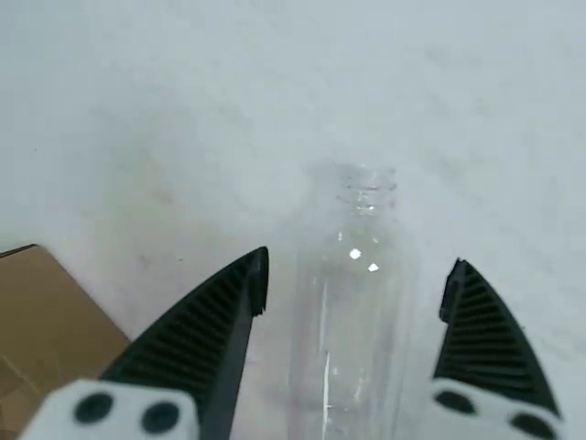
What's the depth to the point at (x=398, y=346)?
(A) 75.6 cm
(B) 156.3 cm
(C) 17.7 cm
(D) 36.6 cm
(C)
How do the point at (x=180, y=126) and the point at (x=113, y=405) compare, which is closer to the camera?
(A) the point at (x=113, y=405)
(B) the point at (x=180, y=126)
(A)
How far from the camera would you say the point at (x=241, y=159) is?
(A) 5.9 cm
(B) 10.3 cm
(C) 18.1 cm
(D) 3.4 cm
(C)
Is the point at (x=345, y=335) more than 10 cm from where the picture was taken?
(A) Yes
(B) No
(A)
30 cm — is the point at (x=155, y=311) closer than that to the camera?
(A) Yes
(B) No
(A)
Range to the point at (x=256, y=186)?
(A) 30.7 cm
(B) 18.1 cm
(B)
